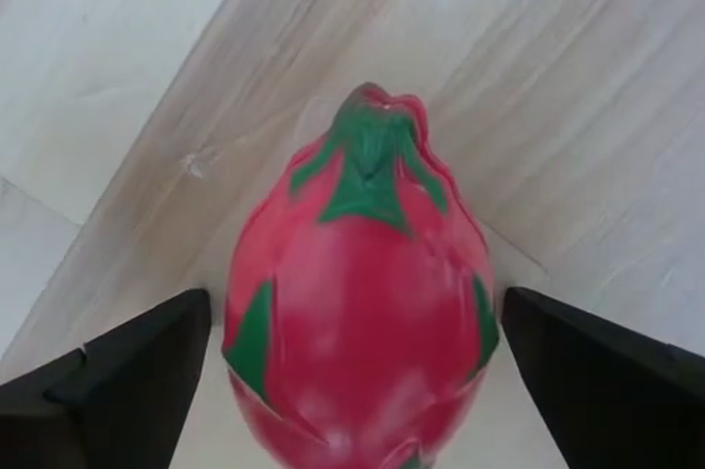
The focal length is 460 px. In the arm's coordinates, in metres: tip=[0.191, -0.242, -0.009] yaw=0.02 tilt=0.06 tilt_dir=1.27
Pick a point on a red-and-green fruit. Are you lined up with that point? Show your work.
Red-and-green fruit: pixel (357, 284)
Where the gripper would land: (360, 312)
Gap right in the picture ~ -0.005 m
Gap up in the picture ~ 0.025 m
Picture right, in the arm's axes = (cos(yaw), sin(yaw)) = (cos(0.02), sin(0.02)) = (1.000, 0.020)
Picture up, in the arm's axes = (-sin(yaw), cos(yaw)) = (-0.020, 1.000)
Move = gap right * picture right + gap up * picture up = -0.005 * (1.000, 0.020) + 0.025 * (-0.020, 1.000) = (-0.005, 0.025) m
Target = tip + move = (0.191, -0.242) + (-0.005, 0.025) = (0.186, -0.217) m
Distance to move = sqrt((-0.005)**2 + 0.025**2) = 0.025 m
Lined up (within 0.02 m)? 0.025 >= 0.02, so no
